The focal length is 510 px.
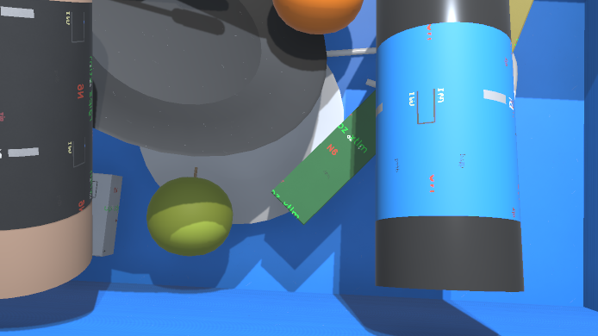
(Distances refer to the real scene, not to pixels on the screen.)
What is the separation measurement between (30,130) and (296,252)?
27.7cm

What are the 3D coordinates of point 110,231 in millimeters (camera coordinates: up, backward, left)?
(-58, -466, 172)

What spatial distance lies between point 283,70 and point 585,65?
0.29 metres

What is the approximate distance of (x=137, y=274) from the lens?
0.48 metres

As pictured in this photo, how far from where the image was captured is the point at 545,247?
0.47 meters

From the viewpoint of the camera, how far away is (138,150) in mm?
486

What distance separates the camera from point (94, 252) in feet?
1.48

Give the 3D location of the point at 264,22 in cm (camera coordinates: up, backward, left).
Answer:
(13.2, -46.1, 3.2)

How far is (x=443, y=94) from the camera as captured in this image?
29.3 cm

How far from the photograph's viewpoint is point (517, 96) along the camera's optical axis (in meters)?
0.48

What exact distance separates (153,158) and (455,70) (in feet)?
0.94

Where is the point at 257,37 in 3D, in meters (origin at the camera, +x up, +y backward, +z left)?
(0.116, -0.452, 0.037)

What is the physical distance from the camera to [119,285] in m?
0.46

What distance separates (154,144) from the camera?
1.124 ft

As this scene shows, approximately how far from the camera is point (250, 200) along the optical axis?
0.47 m

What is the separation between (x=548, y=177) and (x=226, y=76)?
0.31 meters

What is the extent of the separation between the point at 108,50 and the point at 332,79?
0.637 feet
